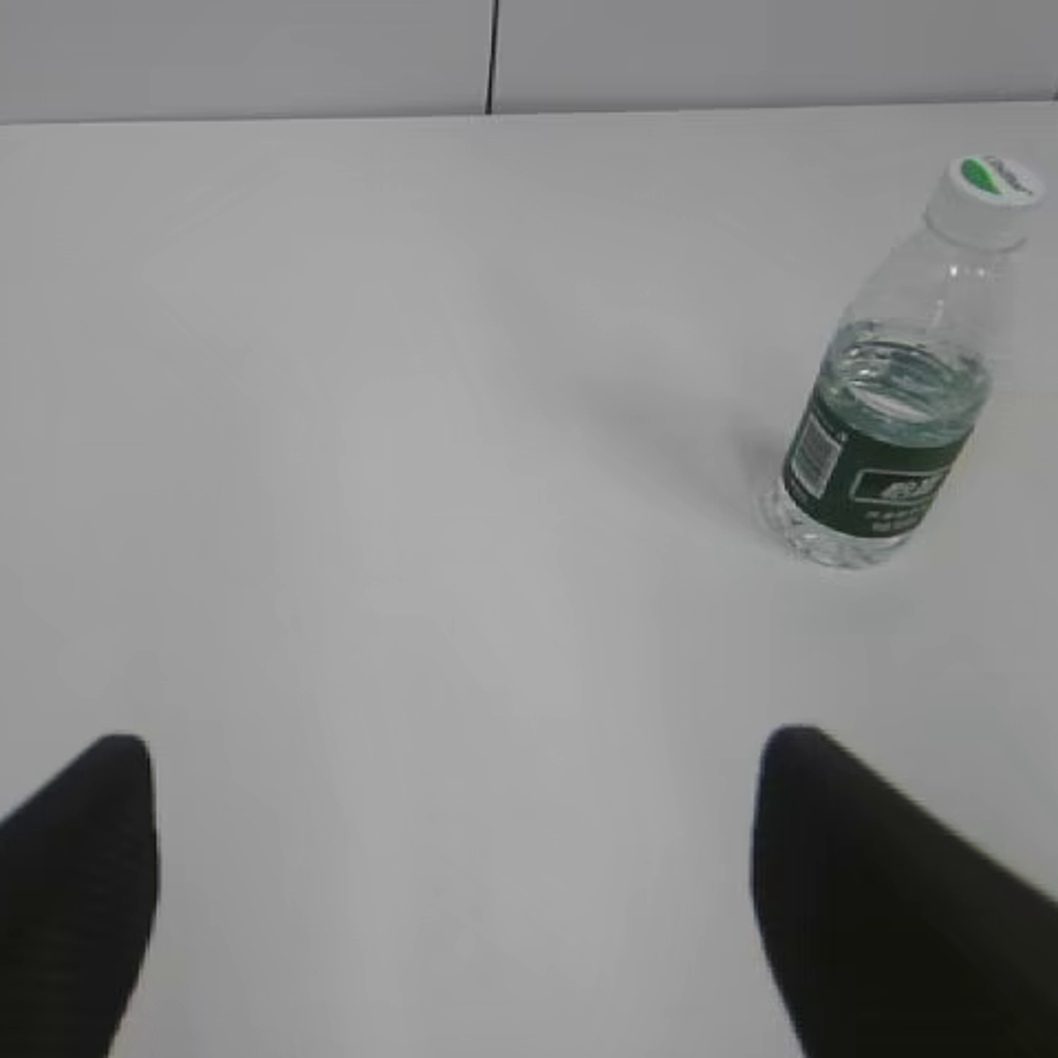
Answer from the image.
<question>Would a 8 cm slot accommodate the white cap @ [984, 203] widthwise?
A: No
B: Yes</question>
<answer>B</answer>
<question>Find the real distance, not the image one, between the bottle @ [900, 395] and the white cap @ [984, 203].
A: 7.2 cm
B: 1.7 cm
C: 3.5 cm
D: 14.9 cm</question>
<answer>A</answer>
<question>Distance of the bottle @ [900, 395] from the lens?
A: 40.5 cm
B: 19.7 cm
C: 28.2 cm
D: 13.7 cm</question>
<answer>A</answer>
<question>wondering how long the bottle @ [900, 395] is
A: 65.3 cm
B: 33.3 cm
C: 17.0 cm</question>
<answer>C</answer>
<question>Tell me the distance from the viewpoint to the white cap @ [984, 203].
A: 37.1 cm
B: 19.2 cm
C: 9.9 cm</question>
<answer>A</answer>
